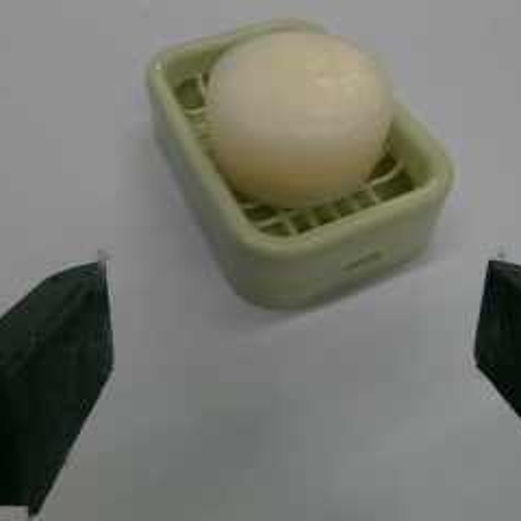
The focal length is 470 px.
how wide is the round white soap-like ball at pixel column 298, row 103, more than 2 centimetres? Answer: yes
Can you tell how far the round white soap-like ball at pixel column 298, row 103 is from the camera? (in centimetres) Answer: The round white soap-like ball at pixel column 298, row 103 sits about 15.3 centimetres away.
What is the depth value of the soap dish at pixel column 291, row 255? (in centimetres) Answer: The soap dish at pixel column 291, row 255 sits about 14.7 centimetres away.
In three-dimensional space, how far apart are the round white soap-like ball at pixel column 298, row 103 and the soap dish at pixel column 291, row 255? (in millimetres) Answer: I get 50 millimetres.
